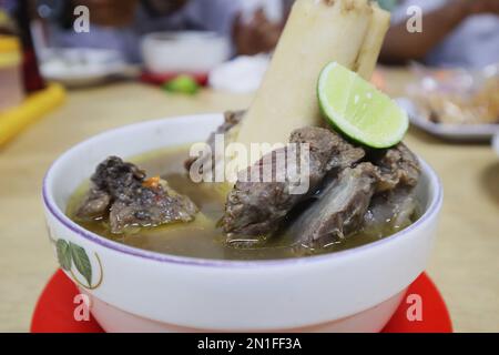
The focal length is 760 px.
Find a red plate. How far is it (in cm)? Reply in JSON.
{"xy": [64, 306], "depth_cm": 33.4}
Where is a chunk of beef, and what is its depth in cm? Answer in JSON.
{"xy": [278, 194], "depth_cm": 30.4}
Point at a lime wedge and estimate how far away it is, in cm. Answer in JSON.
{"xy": [359, 108], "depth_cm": 33.5}
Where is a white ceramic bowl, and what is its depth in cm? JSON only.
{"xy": [230, 281], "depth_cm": 26.5}
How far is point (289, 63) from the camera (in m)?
0.36
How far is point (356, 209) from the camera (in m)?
0.31
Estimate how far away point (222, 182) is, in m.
0.37
